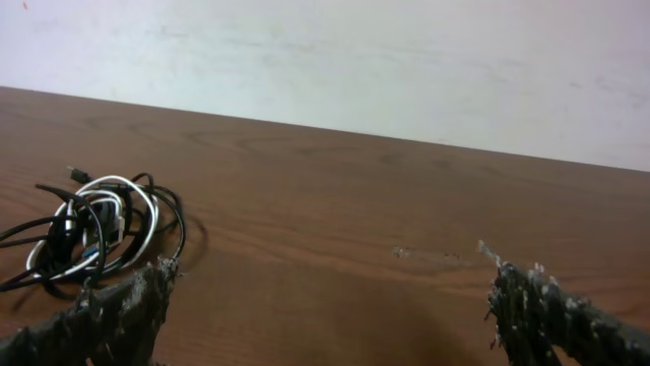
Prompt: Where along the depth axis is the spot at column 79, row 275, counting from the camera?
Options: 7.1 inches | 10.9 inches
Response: 10.9 inches

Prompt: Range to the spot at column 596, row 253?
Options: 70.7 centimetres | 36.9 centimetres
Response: 36.9 centimetres

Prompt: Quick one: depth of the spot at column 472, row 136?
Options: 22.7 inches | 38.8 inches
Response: 22.7 inches

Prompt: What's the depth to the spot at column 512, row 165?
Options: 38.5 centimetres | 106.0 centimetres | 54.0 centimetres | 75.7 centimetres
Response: 54.0 centimetres

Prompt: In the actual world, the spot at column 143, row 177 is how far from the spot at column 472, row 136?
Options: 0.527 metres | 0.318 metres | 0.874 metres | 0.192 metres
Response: 0.527 metres

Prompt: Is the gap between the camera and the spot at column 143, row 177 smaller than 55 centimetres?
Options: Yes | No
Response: Yes

